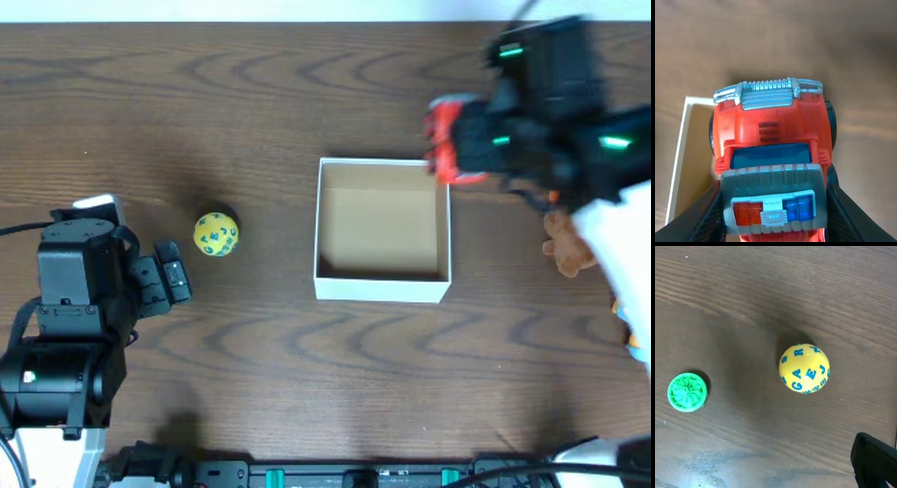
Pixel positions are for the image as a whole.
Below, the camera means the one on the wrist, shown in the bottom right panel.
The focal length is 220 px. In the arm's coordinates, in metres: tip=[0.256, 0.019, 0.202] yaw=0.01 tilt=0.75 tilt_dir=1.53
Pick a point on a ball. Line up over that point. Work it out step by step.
Ball: at (803, 368)
Spot straight below the gripper: (737, 435)
Error right in the image ≈ 0.078 m
Error up in the image ≈ 0.078 m
Image right, in the arm's axes = (cos(yaw), sin(yaw)) = (cos(0.01), sin(0.01)) = (1.000, 0.010)
Image up, in the arm's axes = (-sin(yaw), cos(yaw)) = (-0.010, 1.000)
Move = error right * image right + error up * image up = 0.078 * (1.000, 0.010) + 0.078 * (-0.010, 1.000) = (0.077, 0.079) m
Goal = tip + move = (0.256, 0.019) + (0.077, 0.079) = (0.333, 0.098) m
Distance to move = sqrt(0.077^2 + 0.079^2) = 0.110 m
Already lined up (within 0.02 m)? 0.110 >= 0.02, so no
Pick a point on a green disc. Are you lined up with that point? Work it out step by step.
Green disc: at (687, 391)
Spot straight below the gripper: (737, 435)
Error right in the image ≈ -0.066 m
Error up in the image ≈ 0.056 m
Image right, in the arm's axes = (cos(yaw), sin(yaw)) = (cos(0.01), sin(0.01)) = (1.000, 0.010)
Image up, in the arm's axes = (-sin(yaw), cos(yaw)) = (-0.010, 1.000)
Move = error right * image right + error up * image up = -0.066 * (1.000, 0.010) + 0.056 * (-0.010, 1.000) = (-0.067, 0.055) m
Goal = tip + move = (0.256, 0.019) + (-0.067, 0.055) = (0.189, 0.074) m
Distance to move = sqrt((-0.067)^2 + 0.055^2) = 0.087 m
Lined up (within 0.02 m)? 0.087 >= 0.02, so no
